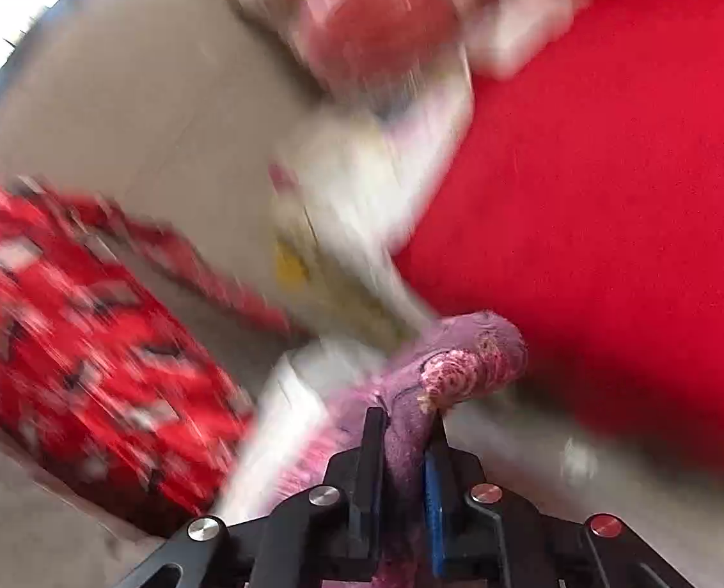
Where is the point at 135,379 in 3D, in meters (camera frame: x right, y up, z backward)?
(-0.168, -0.060, -0.250)

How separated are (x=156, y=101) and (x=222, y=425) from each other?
0.41m

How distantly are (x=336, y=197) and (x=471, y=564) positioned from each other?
31.1cm

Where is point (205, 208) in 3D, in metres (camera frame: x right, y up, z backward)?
(-0.209, 0.114, -0.487)

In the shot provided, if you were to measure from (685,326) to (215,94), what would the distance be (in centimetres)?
54.9

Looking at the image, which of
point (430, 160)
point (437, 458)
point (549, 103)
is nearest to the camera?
point (437, 458)

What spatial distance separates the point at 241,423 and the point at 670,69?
14.36 inches

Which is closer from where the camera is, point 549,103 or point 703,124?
point 703,124

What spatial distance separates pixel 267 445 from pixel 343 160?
0.25 meters

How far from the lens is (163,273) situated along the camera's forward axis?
0.999 feet

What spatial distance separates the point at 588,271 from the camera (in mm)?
148

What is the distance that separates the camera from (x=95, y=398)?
234 mm

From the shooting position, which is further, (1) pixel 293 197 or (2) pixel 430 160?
(1) pixel 293 197

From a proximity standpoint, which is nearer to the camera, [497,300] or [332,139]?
[497,300]

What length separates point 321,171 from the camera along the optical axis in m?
0.38

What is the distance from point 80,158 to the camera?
0.39 metres

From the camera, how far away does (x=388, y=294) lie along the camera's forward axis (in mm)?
279

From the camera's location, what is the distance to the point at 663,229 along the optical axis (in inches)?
4.83

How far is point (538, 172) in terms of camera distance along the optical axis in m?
0.18

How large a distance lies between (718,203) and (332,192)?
11.74 inches

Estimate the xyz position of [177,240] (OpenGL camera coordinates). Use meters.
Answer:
(-0.167, 0.049, -0.325)

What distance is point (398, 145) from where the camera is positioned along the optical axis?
0.29 meters

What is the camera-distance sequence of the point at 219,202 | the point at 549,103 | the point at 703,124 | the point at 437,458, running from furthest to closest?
the point at 219,202, the point at 549,103, the point at 703,124, the point at 437,458
